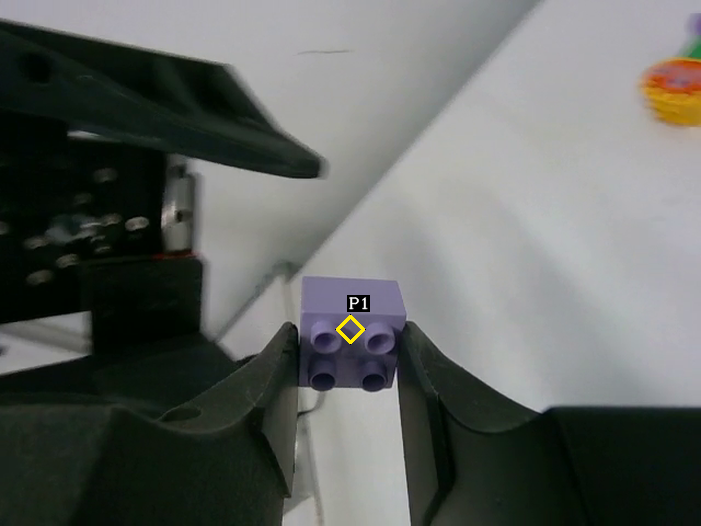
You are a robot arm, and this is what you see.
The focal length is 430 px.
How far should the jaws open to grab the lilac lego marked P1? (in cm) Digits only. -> 3
